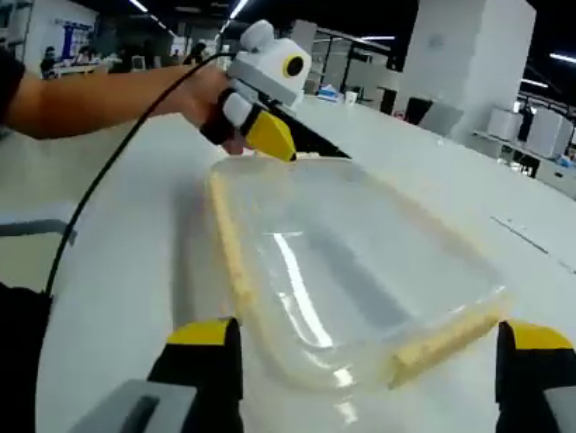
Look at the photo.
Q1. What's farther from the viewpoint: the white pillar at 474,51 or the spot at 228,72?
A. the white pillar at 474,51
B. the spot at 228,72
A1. A

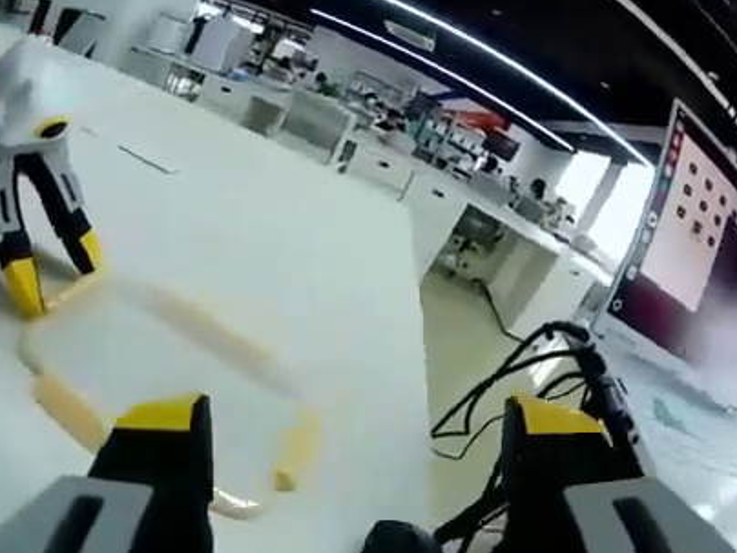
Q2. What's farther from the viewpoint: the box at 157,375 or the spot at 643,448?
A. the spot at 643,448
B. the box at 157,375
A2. B

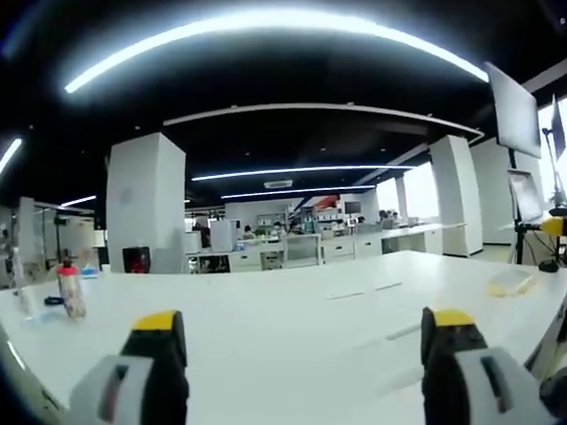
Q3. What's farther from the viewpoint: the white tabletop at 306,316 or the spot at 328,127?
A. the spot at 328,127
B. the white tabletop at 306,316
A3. A

